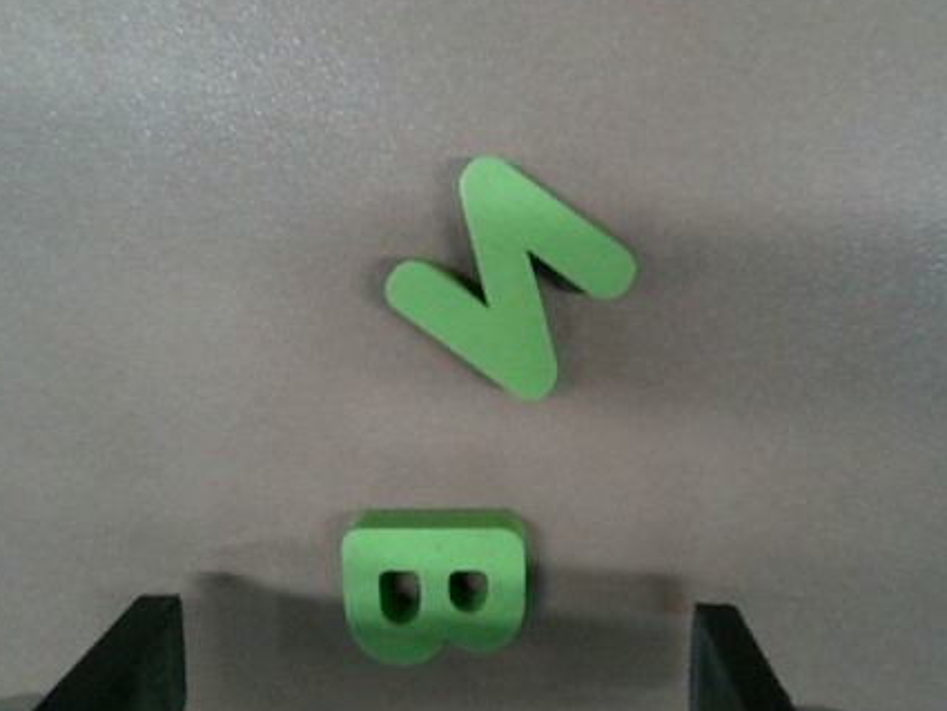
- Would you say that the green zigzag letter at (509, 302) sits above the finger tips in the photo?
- yes
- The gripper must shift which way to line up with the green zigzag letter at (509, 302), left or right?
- right
